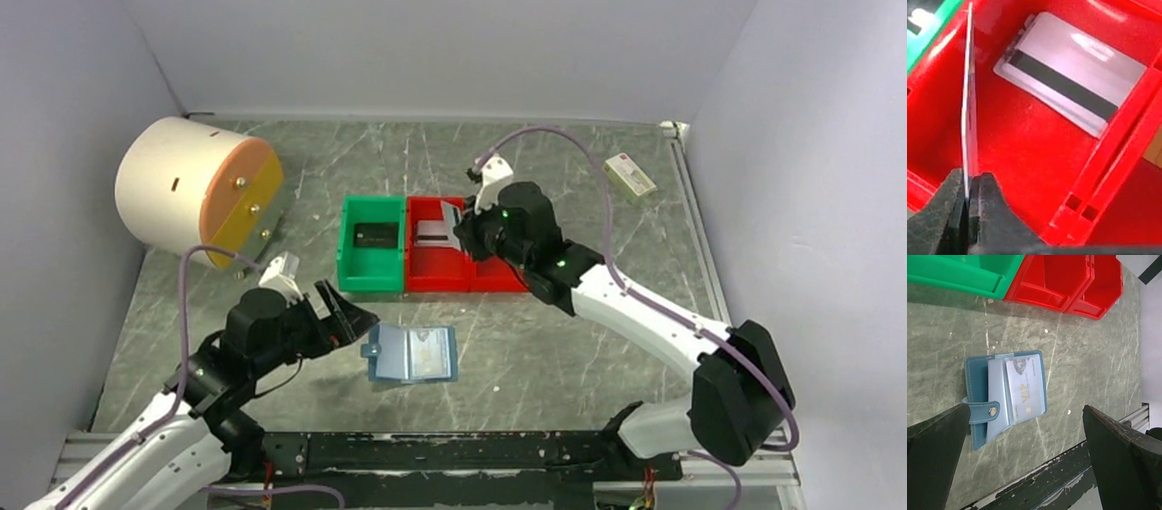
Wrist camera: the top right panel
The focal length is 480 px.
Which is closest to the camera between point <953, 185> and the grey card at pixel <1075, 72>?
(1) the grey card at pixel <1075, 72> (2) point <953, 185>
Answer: (2)
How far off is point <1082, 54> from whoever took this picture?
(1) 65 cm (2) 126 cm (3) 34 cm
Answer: (3)
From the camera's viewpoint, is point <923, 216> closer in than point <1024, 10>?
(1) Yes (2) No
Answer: (1)
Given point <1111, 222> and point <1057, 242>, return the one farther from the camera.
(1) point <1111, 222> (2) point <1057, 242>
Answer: (1)
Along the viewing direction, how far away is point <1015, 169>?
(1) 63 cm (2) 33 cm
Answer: (2)
